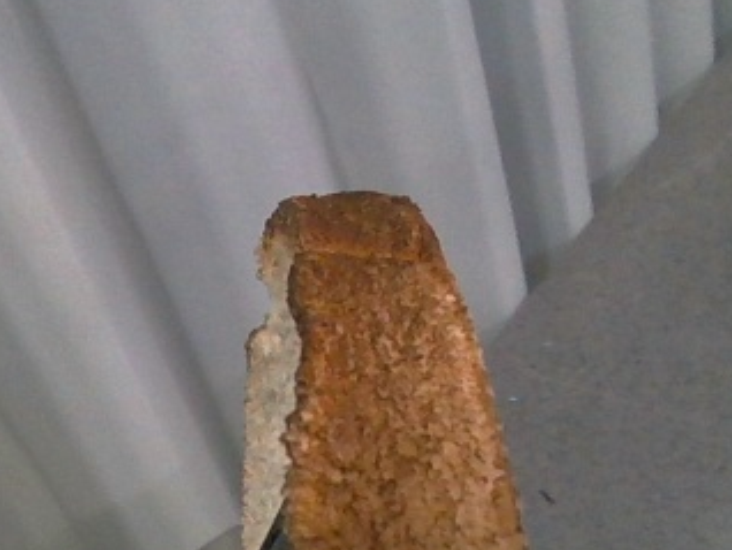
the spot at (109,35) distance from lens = 0.429 m
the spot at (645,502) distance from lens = 0.517 m
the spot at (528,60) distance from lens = 0.625 m
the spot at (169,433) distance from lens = 0.453 m
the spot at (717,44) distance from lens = 0.882 m
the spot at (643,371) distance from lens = 0.593 m
